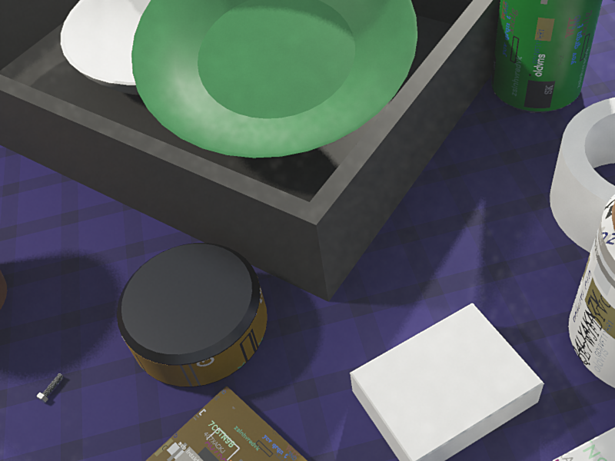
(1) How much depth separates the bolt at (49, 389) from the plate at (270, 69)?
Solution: approx. 9.9 cm
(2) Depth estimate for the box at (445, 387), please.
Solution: approx. 36.6 cm
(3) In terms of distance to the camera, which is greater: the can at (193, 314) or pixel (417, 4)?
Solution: pixel (417, 4)
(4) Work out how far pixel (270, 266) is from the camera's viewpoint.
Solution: approx. 44.6 cm
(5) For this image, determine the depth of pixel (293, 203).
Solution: approx. 39.0 cm
